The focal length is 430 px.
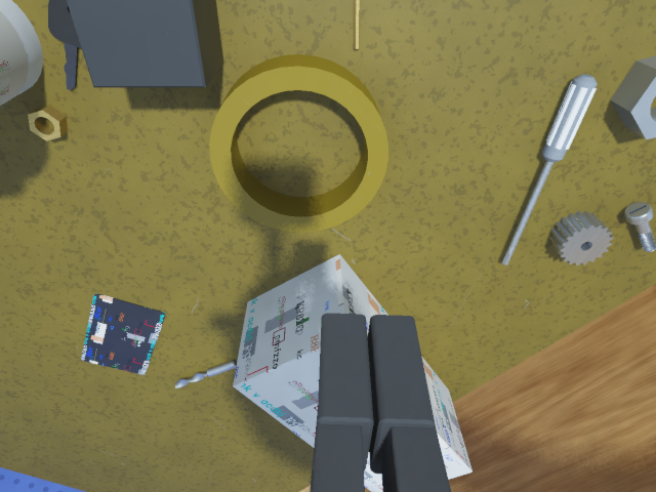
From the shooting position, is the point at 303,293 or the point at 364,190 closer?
the point at 364,190

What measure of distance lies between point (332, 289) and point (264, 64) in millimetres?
143

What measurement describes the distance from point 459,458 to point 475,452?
337 mm

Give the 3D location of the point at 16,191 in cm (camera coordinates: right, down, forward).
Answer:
(-19.8, -3.5, 27.3)

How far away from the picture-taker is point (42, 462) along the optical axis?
47.3cm

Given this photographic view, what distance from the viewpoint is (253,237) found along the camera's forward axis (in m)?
0.299

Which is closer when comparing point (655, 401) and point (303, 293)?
point (303, 293)

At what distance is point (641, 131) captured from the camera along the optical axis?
0.785 ft

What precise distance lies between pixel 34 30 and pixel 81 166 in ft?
0.250

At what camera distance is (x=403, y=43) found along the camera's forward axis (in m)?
0.227

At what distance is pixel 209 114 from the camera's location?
24.7cm

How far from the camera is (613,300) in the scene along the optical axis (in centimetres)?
34.7

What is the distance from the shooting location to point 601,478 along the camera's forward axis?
19.29 inches

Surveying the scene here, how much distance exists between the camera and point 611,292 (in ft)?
1.119

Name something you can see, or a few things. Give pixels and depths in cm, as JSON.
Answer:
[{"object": "gear", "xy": [580, 238], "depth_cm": 28.5}, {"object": "hex key", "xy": [357, 25], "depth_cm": 21.9}, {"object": "nut", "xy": [41, 126], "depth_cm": 24.4}, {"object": "screwdriver", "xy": [558, 142], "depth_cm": 25.0}, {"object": "box", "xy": [293, 357], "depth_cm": 26.0}, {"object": "cube", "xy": [149, 42], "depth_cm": 17.8}]

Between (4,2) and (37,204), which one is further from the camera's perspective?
(37,204)

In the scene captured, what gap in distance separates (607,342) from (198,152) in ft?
1.863

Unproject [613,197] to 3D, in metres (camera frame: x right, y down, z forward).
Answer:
(0.191, -0.033, 0.288)
